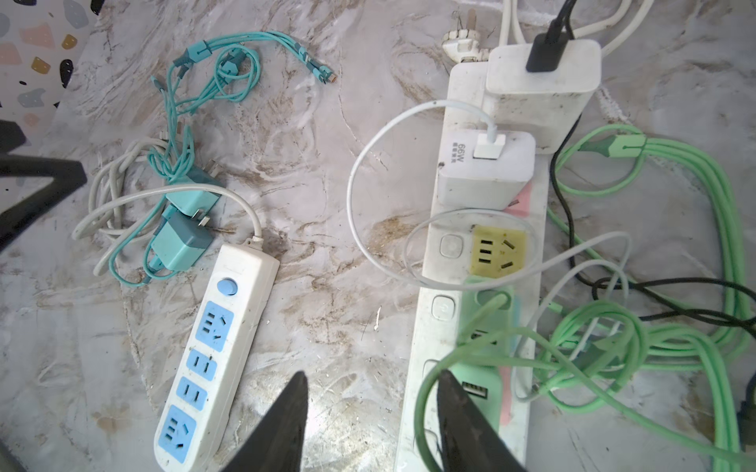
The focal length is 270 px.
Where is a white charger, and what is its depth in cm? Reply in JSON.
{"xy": [484, 171], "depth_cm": 14.6}
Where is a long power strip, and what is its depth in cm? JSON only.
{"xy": [192, 423], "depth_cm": 22.6}
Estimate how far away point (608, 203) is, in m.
0.197
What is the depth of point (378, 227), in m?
0.244
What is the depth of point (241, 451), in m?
0.062
